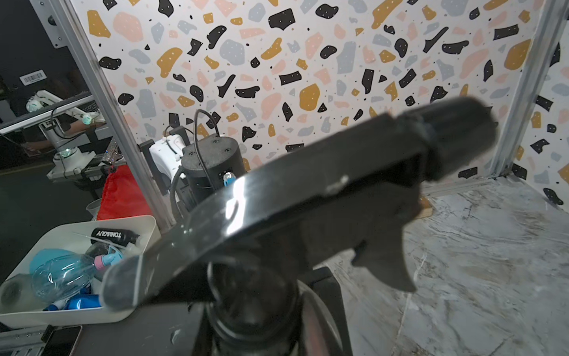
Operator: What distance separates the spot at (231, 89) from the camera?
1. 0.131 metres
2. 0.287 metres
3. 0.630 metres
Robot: 3.
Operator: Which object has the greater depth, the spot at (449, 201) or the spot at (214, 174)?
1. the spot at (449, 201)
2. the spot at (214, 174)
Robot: 1.
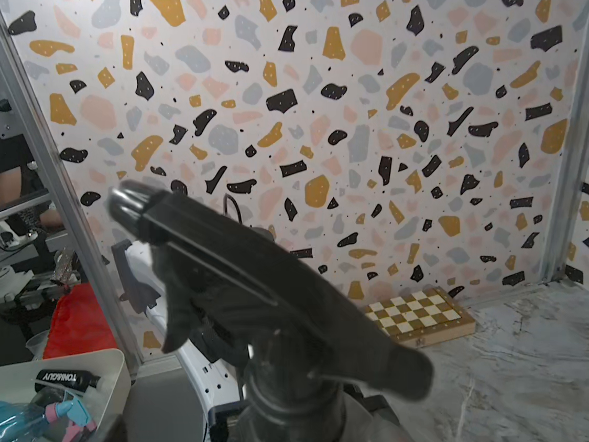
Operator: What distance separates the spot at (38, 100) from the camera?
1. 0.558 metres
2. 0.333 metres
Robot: 1.
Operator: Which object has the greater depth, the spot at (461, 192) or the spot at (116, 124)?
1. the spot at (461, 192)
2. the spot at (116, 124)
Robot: 1.
